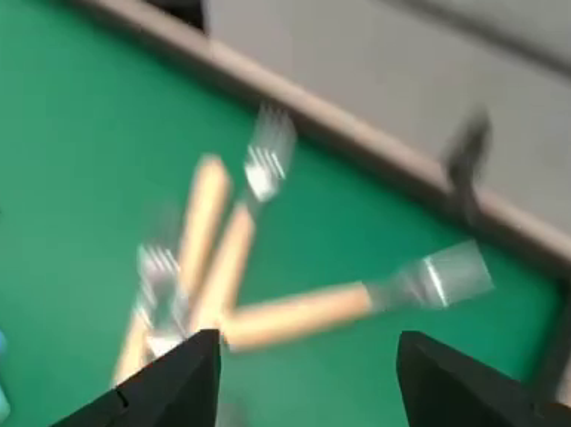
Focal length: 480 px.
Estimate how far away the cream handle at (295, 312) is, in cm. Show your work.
Physical size ~ 2.8 cm
Endpoints: (292, 297), (301, 335)
Apparent size = sqrt((301 - 292)**2 + (335 - 297)**2) = 39 px
Distance = focal length * physical size / apparent size = 480 * 2.8 / 39 = 34.5 cm
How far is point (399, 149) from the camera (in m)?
0.41
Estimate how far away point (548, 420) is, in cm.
6.4
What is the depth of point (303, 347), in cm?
34.8
